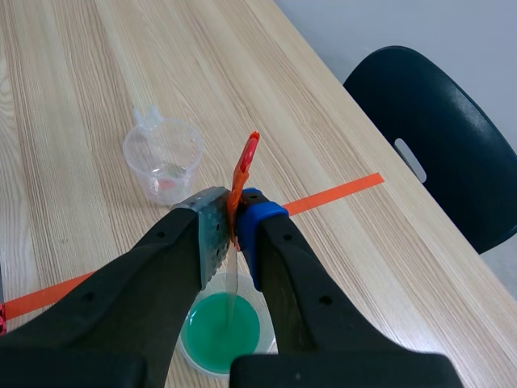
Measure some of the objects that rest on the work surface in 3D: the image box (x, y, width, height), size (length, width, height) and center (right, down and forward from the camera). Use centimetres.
clear plastic measuring cup: [123, 106, 80, 99]; [10.0, 9.0, 8.4]; [-12.2, -4.1, 42.1] cm

